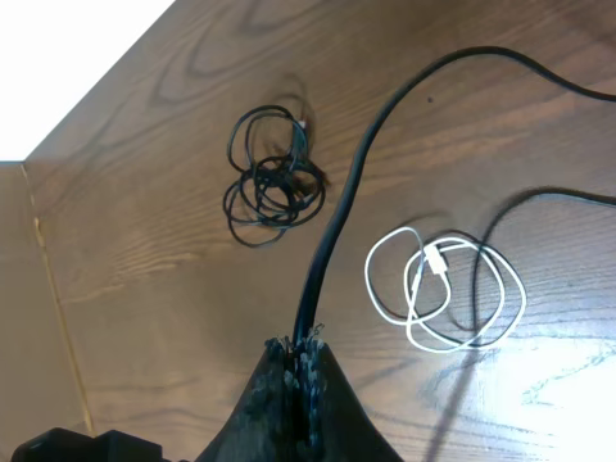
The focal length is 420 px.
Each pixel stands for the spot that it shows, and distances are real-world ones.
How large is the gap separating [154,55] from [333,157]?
0.35 metres

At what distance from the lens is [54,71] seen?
65.2cm

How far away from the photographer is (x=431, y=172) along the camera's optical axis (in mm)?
404

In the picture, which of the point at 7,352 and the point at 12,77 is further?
the point at 7,352

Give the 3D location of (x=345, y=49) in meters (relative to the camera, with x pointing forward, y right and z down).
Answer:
(0.435, 0.039, -0.190)

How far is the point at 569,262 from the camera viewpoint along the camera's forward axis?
0.35 meters

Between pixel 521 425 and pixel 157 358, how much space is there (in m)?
0.57

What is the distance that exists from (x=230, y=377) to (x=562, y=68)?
1.791 feet

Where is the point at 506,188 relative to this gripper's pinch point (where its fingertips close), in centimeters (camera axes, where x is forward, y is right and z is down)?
(27.5, 17.7, -7.2)

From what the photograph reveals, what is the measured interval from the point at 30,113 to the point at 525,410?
35.19 inches

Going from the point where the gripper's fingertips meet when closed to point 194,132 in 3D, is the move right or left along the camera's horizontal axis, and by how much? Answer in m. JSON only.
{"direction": "left", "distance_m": 0.157}

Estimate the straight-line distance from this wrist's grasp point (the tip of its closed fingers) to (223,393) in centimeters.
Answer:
58.6

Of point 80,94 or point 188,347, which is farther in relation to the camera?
point 80,94

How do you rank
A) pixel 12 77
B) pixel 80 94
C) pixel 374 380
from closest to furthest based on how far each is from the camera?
pixel 374 380 < pixel 12 77 < pixel 80 94

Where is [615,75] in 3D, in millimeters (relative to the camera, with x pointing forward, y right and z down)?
(317, 228, -116)

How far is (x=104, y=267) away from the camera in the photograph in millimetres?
775

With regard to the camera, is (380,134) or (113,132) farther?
(113,132)

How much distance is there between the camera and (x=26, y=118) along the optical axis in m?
0.76

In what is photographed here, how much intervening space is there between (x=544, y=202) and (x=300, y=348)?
33.7cm

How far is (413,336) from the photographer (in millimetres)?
438

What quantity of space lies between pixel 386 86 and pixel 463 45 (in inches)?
3.03

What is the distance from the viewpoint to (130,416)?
0.80 metres

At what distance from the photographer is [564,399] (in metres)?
0.37

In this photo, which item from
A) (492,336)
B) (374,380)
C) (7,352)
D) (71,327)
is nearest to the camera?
(492,336)

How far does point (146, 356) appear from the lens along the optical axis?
0.73m

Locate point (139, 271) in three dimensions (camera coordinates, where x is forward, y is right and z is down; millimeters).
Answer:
(710, -294, 70)

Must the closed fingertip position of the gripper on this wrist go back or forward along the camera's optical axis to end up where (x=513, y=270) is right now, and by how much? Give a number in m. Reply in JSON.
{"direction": "forward", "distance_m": 0.280}
